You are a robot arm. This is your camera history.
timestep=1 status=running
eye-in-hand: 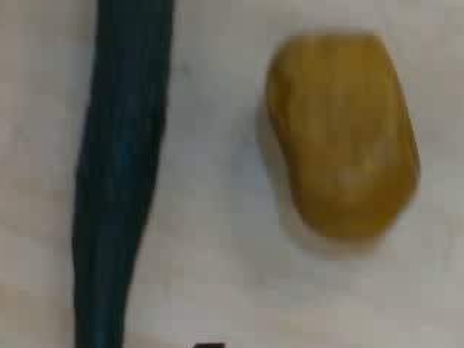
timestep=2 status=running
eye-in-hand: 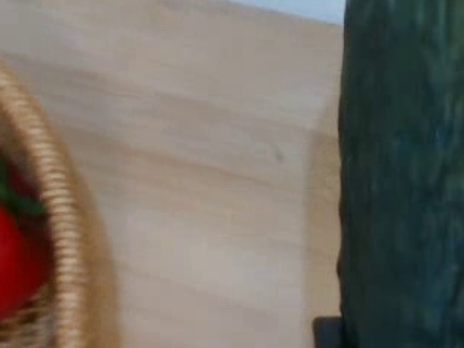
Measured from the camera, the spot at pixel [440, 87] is 13.6 cm away.
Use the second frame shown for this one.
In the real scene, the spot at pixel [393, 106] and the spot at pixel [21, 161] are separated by 21.7 cm, point to point.
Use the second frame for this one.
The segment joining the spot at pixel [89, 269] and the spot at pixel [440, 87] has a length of 17.1 cm.
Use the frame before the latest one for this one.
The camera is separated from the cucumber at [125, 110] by 38.5 cm.
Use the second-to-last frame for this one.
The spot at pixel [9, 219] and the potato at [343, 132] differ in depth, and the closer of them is the potato at [343, 132].
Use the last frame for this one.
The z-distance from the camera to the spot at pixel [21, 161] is 33.1 cm.
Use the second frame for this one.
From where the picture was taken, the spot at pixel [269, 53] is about 37.0 cm away.
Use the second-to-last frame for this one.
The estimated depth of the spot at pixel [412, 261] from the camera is 39.2 cm.
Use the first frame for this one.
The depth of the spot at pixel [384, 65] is 36.4 cm.
